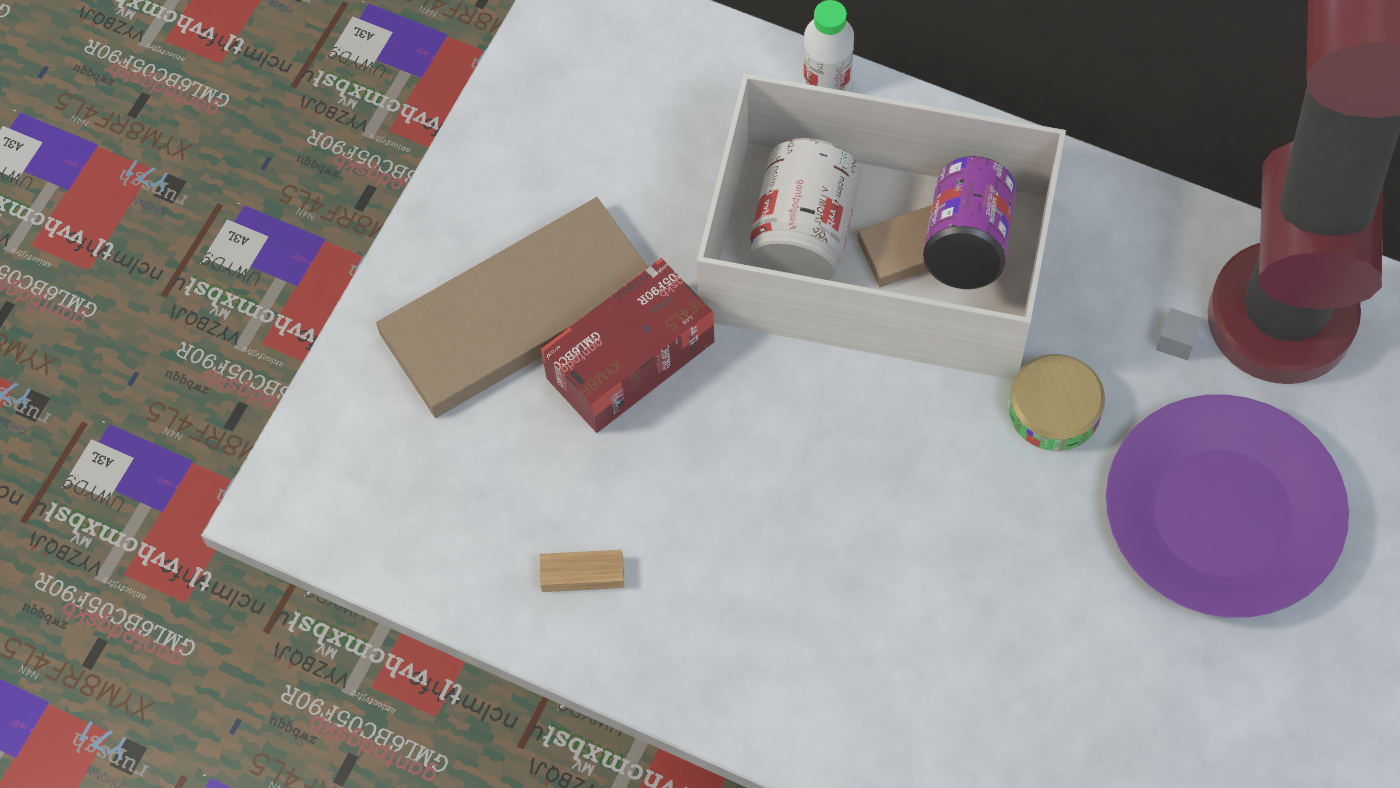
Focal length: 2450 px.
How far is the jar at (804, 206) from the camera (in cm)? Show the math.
Real size ≈ 12.5 cm
Opposite edges: (790, 272), (820, 140)
Size in pixels = √((820 - 790)² + (272 - 140)²) = 135 px
Depth = focal length × real size / size in pixels = 2450 × 12.5 / 135 = 226.9 cm
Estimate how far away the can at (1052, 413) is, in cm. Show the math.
Real size ≈ 8.9 cm
Opposite edges: (1044, 448), (1067, 356)
Size in pixels = √((1067 - 1044)² + (448 - 356)²) = 95 px
Depth = focal length × real size / size in pixels = 2450 × 8.9 / 95 = 229.5 cm
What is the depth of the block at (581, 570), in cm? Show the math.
Real size ≈ 7.4 cm
Opposite edges: (540, 573), (623, 568)
Size in pixels = √((623 - 540)² + (573 - 568)²) = 83 px
Depth = focal length × real size / size in pixels = 2450 × 7.4 / 83 = 218.4 cm
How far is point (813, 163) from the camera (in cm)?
225.5
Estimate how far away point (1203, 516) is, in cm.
219.4
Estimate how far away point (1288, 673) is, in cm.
213.5
